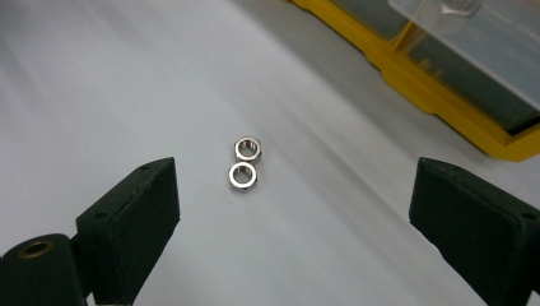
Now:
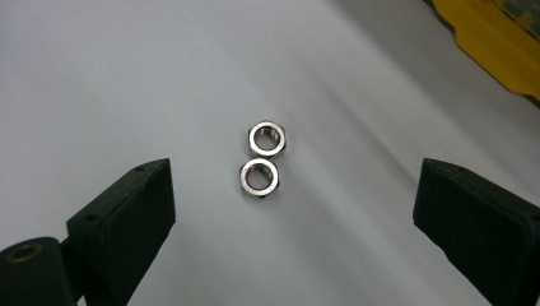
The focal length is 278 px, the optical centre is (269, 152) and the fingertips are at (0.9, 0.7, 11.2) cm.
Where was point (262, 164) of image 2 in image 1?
[244, 166]
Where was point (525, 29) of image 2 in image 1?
[423, 70]
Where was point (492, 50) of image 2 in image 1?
[406, 83]
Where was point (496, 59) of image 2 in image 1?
[409, 89]
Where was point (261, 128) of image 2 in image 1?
[243, 141]
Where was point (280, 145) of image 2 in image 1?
[257, 153]
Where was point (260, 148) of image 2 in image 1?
[242, 155]
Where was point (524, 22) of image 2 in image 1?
[423, 65]
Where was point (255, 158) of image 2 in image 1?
[239, 162]
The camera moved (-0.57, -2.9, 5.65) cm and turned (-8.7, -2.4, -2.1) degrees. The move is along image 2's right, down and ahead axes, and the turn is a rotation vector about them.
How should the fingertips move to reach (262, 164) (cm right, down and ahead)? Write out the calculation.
Same point in image 1: (244, 166)
Lens distortion: small
Corrected for the turn = (244, 166) rotated by (8.7, 2.4, 2.1) degrees = (256, 123)
Shift in y = 123 - 164 = -41 px
Pixels from centre = 123 - 152 = -29 px
Depth = (focal length * move down - pixels from centre * move ahead) / shift = (278 * (-2.9) - (-29) * 5.65) / (-41) = (-806.2 - (-163.85)) / (-41) = -642.35 / (-41) = 15.7 cm
Right of the camera = (x - centre x) * depth / focal length = (262 - 269) * 15.7 / 278 = -0.4 cm
Down from the camera = (y - centre y) * depth / focal length = (164 - 152) * 15.7 / 278 = 0.7 cm
Offset = (right, down, depth) - fingertips = (-0.4, 0.7, 15.7) - (0.9, 0.7, 11.2) = (-1.3, 0.0, 4.5) cm
Would the fingertips close on that exact spot? no
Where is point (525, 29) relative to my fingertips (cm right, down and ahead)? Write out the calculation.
Same point in image 1: (423, 70)
Lens distortion: small
Corrected for the turn = (423, 70) rotated by (8.7, 2.4, 2.1) degrees = (452, 25)
Shift in x = 452 - 525 = -73 px
Pixels from centre = 452 - 269 = 183 px
Depth = (focal length * move right - pixels from centre * move ahead) / shift = (278 * (-0.57) - 183 * 5.65) / (-73) = (-158.46 - 1033.95) / (-73) = -1192.41 / (-73) = 16.3 cm
Right of the camera = (x - centre x) * depth / focal length = (525 - 269) * 16.3 / 278 = 15.0 cm
Down from the camera = (y - centre y) * depth / focal length = (29 - 152) * 16.3 / 278 = -7.2 cm
Offset = (right, down, depth) - fingertips = (15.0, -7.2, 16.3) - (0.9, 0.7, 11.2) = (14.1, -7.9, 5.1) cm
Would the fingertips close on that exact spot? no
